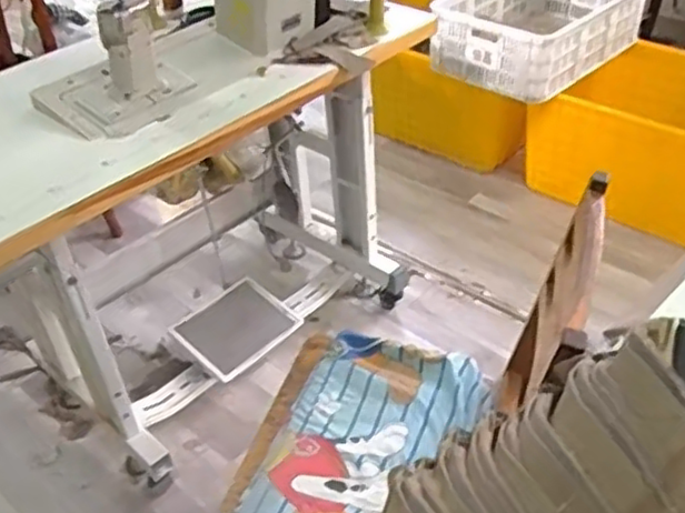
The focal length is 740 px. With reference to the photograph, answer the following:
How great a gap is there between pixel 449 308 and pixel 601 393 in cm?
164.0

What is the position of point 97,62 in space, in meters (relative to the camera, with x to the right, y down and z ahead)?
(-0.502, -0.396, 1.529)

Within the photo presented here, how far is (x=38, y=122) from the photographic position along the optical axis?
1.43 metres

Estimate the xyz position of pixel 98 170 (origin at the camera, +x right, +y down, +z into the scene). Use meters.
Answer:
(-0.415, -0.145, 1.260)

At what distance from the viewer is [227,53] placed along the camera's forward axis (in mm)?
1575

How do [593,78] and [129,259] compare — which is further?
[593,78]

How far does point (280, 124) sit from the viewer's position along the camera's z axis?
5.660ft

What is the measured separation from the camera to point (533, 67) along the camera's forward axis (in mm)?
2211

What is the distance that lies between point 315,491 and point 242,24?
962 millimetres

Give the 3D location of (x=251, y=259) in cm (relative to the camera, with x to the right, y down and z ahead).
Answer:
(-32.1, 1.1, 261.5)

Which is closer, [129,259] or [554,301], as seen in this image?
[554,301]

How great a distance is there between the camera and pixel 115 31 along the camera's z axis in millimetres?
1338

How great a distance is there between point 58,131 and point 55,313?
1.540 ft

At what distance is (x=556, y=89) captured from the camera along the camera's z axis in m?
2.33

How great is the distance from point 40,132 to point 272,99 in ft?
1.49

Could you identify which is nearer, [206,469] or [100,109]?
[100,109]

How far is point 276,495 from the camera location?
41.66 inches

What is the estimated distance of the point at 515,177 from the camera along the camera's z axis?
9.409 feet

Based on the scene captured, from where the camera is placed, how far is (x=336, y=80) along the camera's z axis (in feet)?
5.14

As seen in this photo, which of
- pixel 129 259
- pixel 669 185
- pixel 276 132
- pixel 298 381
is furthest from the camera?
pixel 669 185

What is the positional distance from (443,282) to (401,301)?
0.15 metres

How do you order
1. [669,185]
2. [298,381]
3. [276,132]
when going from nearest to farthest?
[298,381]
[276,132]
[669,185]

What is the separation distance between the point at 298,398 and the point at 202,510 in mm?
575
